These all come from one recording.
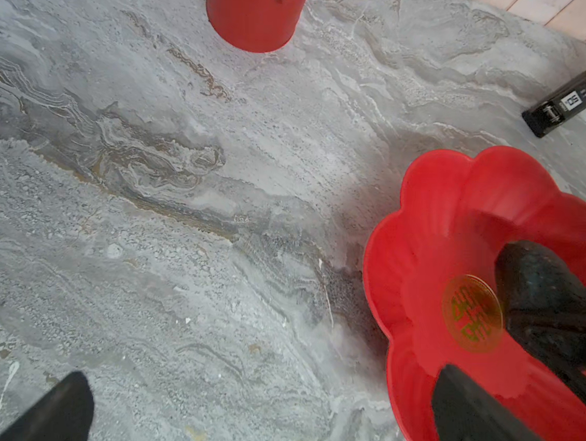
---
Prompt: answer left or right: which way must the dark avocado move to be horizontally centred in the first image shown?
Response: Left

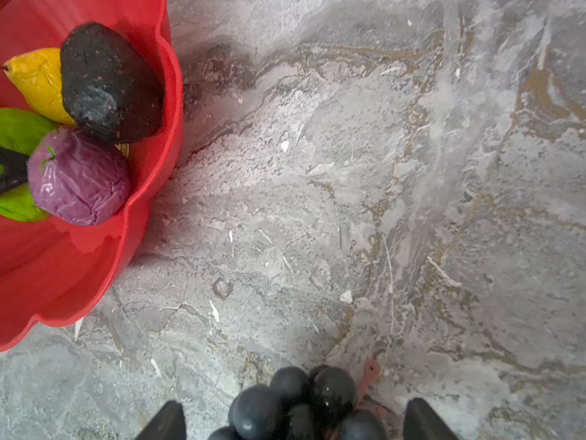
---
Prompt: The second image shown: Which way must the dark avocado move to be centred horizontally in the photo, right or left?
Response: Right

